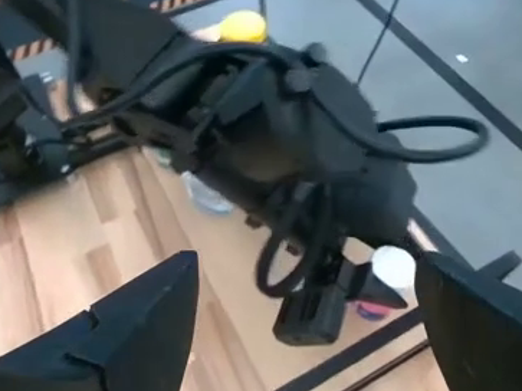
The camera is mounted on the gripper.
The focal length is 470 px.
Is the white cap near column 391, row 259 sitting left or right of the fingertips? -> right
Moving forward 430 mm along where it's aimed, does the hand stay short of the white cap near column 391, row 259? -> no
